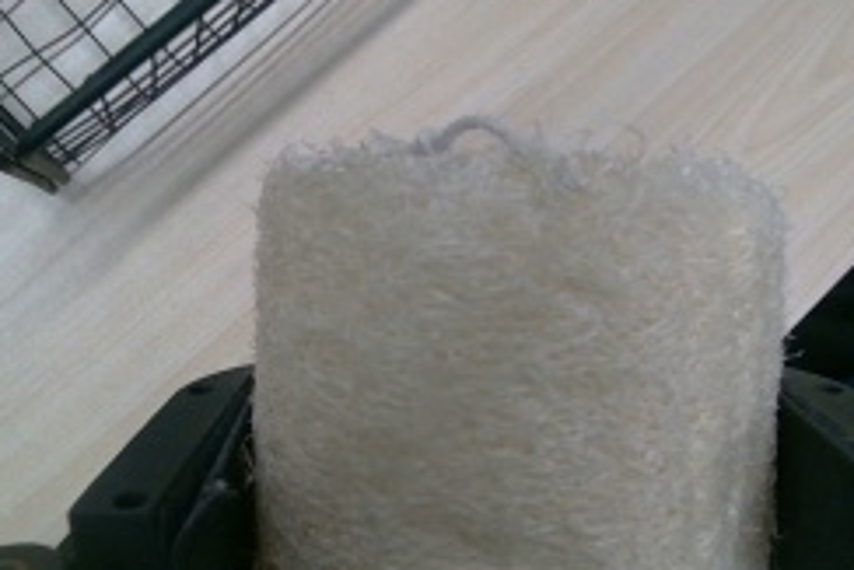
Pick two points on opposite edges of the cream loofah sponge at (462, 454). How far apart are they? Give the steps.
True span ~ 5.6 cm
Edges: (260, 454), (771, 454)
Span in the image = 771 - 260 = 511 px
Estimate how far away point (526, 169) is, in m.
0.07
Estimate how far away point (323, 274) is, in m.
0.07
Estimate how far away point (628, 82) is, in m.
0.26
